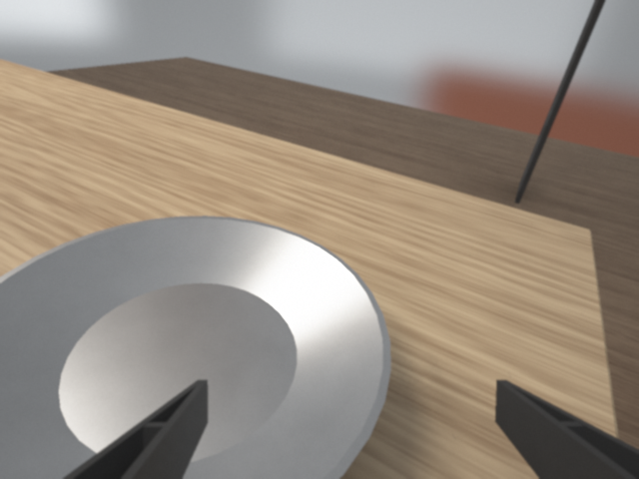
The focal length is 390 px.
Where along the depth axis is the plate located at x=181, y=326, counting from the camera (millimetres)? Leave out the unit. 175
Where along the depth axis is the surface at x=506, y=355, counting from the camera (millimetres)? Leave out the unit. 186
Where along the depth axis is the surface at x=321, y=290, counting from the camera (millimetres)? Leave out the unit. 189
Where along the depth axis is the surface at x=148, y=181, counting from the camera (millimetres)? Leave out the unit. 300
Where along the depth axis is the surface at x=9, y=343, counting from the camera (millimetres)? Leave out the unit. 147
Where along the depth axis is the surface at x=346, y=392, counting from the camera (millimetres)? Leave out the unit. 140
